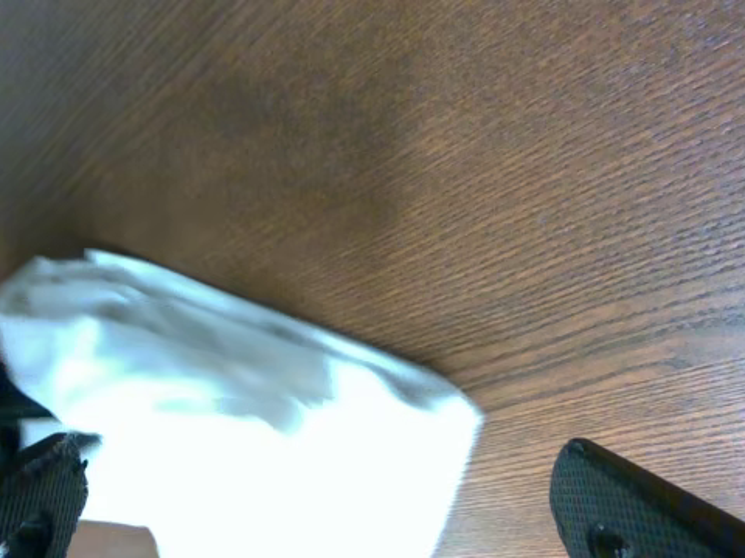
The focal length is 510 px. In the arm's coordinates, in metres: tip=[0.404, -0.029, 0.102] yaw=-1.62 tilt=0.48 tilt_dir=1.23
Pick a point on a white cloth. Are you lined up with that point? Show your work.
White cloth: at (289, 439)
Going straight down, the gripper lands at: (451, 292)
Offset right in the image ≈ -0.061 m
Offset up in the image ≈ -0.072 m
Image right, in the arm's axes = (cos(yaw), sin(yaw)) = (cos(-1.62), sin(-1.62)) = (-0.049, -0.999)
Image up, in the arm's axes = (-sin(yaw), cos(yaw)) = (0.999, -0.049)
Move = offset right × image right + offset up × image up = -0.061 × (-0.049, -0.999) + (-0.072) × (0.999, -0.049) = (-0.069, 0.064) m
Target = tip + move = (0.404, -0.029) + (-0.069, 0.064) = (0.335, 0.035) m
Distance to move = √((-0.069)² + 0.064²) = 0.094 m
Lined up (within 0.02 m)? 0.094 ≥ 0.02, so no
